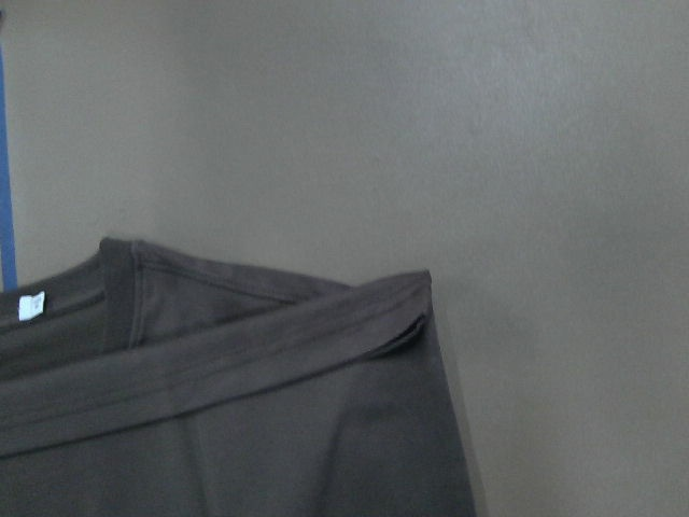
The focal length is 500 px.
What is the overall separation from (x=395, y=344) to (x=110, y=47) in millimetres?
237

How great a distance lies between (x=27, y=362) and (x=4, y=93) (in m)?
0.166

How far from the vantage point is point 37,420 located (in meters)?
0.274

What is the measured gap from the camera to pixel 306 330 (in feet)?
0.798

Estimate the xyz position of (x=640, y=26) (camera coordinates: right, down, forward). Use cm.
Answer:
(13.4, -10.5, 22.6)

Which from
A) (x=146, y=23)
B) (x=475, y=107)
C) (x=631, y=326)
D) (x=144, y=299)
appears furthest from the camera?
(x=146, y=23)

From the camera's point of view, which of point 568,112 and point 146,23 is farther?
point 146,23

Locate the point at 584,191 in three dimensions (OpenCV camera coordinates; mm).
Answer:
(107, -29, 223)

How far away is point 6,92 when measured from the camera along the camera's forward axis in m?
0.306

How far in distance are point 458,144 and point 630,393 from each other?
0.436 feet

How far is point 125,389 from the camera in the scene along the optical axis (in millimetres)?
263

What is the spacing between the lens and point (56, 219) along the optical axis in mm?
288

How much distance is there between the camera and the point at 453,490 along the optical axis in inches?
8.58

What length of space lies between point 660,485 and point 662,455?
1.2 cm

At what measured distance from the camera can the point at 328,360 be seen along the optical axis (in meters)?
0.239

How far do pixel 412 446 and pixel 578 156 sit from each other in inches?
5.94

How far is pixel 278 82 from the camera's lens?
26.4 centimetres

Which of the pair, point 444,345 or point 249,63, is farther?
point 249,63

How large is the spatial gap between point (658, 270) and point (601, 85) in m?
0.087

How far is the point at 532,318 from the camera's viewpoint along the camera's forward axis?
8.76 inches

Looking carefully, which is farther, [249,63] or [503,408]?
[249,63]

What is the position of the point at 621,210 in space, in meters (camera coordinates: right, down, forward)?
(0.121, -0.020, 0.219)

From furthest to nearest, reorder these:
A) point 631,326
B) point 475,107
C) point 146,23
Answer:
1. point 146,23
2. point 475,107
3. point 631,326
